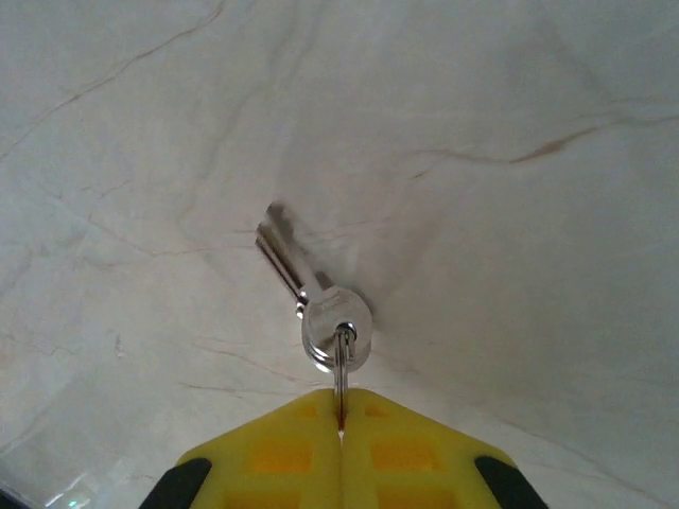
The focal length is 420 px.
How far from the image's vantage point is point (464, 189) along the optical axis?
0.079 metres

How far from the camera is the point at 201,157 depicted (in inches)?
4.20

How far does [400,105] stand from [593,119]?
3.2 cm

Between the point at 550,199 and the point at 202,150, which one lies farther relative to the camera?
the point at 202,150

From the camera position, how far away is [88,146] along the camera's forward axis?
0.414ft

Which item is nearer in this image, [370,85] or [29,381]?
[370,85]

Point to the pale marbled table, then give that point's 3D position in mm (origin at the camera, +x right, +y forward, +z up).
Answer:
[509, 106], at (30, 71, 25)

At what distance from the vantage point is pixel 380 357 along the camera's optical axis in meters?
0.103

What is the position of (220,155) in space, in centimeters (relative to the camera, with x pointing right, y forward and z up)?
(-2.8, 10.4, 2.5)

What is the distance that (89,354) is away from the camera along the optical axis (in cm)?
17.5

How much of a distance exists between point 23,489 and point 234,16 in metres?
0.358

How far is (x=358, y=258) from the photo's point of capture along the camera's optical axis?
96 millimetres

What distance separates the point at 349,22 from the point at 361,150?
2.4 centimetres

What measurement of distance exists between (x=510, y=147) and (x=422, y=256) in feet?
0.089

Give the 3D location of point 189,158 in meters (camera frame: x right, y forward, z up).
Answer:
(-0.038, 0.109, 0.026)

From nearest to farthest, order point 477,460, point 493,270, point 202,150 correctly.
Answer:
point 477,460, point 493,270, point 202,150

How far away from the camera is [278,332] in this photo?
0.382 ft

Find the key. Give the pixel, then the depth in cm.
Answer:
(316, 302), 10.0 cm

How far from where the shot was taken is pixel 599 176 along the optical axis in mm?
68
